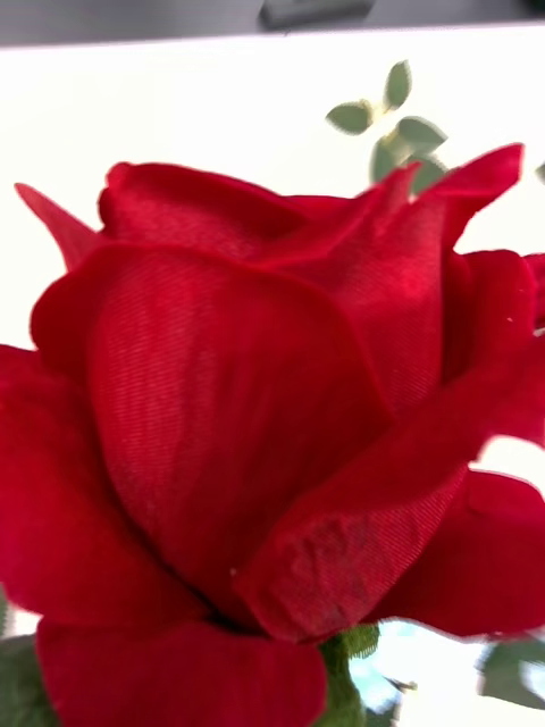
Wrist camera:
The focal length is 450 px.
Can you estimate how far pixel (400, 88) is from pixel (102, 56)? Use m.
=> 0.242 meters
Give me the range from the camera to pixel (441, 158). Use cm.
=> 41.8 centimeters
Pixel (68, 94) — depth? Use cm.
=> 31.2 centimeters
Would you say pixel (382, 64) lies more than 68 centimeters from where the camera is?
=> No
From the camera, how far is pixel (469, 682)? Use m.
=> 0.354 meters
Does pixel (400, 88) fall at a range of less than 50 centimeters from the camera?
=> Yes
